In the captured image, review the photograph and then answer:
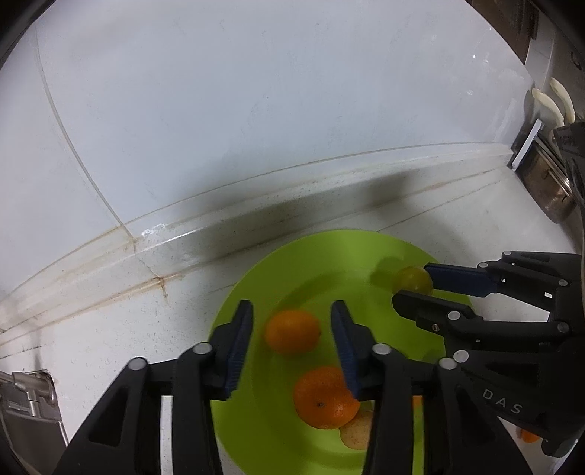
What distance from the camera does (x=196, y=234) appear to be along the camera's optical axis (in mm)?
163

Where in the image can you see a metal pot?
(547,189)

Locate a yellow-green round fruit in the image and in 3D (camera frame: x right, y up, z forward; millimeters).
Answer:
[412, 278], at (77, -26, 129)

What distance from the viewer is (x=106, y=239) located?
0.440ft

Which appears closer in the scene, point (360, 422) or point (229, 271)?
point (360, 422)

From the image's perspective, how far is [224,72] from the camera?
0.307 feet

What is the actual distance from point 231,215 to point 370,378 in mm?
142

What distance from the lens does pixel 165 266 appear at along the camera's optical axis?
0.17 metres

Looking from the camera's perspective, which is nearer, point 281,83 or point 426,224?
point 281,83

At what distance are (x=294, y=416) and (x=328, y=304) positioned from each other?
0.288 feet

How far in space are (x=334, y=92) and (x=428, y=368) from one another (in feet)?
0.53

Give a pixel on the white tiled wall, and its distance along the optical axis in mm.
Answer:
(257, 125), 130 mm

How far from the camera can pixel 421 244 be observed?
0.691 feet

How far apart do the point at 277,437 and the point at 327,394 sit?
0.169 feet

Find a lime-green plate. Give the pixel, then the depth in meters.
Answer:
(324, 256), 0.179 meters

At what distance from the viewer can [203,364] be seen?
0.06 m

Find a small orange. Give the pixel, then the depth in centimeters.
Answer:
(292, 332), 13.3 centimeters

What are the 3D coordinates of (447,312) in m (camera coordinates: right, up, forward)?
(0.081, -0.038, 0.094)

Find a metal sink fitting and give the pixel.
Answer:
(27, 393)

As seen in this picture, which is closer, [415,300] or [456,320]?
[456,320]

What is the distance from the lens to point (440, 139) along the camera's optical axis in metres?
0.21

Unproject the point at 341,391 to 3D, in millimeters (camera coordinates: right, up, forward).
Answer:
(27, -85, 104)

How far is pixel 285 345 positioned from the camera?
13.1cm
